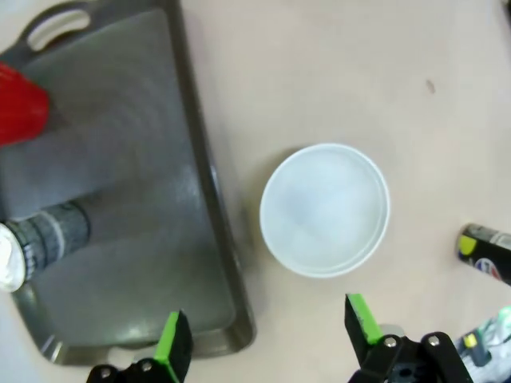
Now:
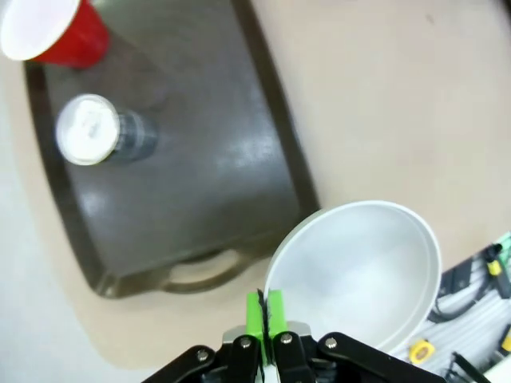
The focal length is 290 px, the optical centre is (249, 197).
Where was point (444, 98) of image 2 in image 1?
[438, 179]
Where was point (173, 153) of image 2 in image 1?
[104, 250]
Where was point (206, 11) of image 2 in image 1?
[141, 82]
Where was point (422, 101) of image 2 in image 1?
[409, 186]
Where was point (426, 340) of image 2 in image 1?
out of view
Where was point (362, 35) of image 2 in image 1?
[339, 106]
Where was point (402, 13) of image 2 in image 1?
[398, 71]
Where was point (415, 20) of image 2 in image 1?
[415, 80]
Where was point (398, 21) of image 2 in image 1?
[391, 84]
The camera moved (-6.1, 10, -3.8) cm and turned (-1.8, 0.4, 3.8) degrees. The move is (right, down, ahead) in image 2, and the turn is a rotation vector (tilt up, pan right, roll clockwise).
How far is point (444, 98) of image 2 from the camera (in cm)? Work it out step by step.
Match in image 1: (438, 179)
Lens distortion: too large to triangulate
Estimated depth ≈ 34.6 cm
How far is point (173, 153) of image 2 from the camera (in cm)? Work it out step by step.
Match in image 1: (104, 250)
Lens distortion: too large to triangulate
Estimated depth ≈ 29.8 cm
